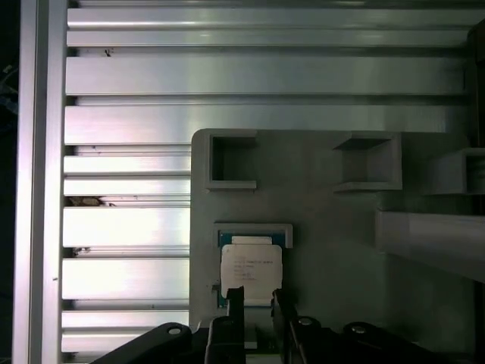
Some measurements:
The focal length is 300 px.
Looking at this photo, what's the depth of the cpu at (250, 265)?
8.3 inches

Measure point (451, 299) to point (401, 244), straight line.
3.0 inches

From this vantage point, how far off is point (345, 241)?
8.9 inches

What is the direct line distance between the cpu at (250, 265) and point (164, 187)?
3.5 inches

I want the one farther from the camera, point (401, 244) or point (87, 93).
Point (87, 93)

